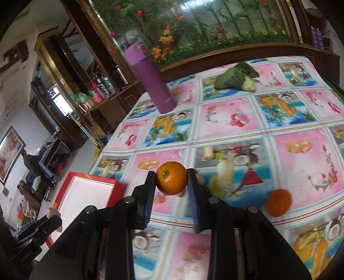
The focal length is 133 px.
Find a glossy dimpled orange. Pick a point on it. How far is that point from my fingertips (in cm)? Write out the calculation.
Where the fingertips would meet: at (171, 178), depth: about 12.9 cm
Glossy dimpled orange: at (171, 180), depth: about 11.1 cm
Forward = object depth - fingertip depth = 11.1 - 12.9 = -1.8 cm
Right of the fingertips: about 0.0 cm
Down from the fingertips: about -0.3 cm
Straight-line distance = sqrt(forward^2 + right^2 + down^2) = sqrt((-1.8)^2 + 0.0^2 + (-0.3)^2) = 1.8 cm
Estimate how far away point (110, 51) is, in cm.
108.1
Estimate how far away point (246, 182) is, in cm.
15.6
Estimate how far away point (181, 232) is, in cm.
14.7
